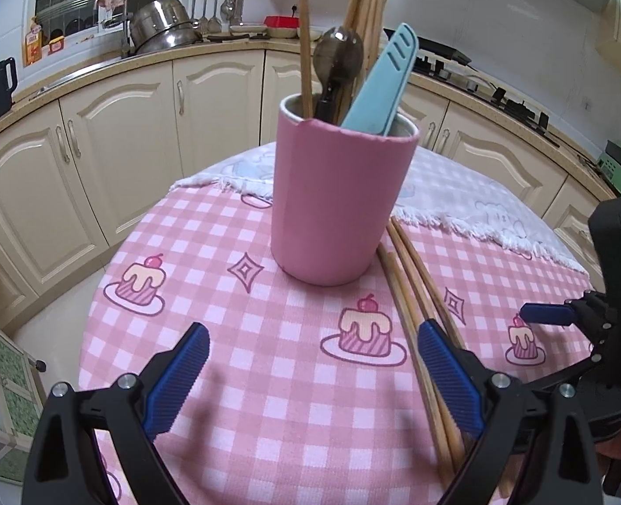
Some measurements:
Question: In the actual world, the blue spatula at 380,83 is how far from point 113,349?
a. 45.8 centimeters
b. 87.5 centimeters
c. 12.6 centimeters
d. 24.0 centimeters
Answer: d

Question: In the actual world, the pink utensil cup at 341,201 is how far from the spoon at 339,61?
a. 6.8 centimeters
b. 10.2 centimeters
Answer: b

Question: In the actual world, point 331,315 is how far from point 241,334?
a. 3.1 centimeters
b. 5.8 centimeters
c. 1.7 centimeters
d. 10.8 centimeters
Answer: b

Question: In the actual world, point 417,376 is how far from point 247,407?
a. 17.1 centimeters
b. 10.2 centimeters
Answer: b

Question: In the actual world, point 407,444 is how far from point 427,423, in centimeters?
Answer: 1.8 centimeters

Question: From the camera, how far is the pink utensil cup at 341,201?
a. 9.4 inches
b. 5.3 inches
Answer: b

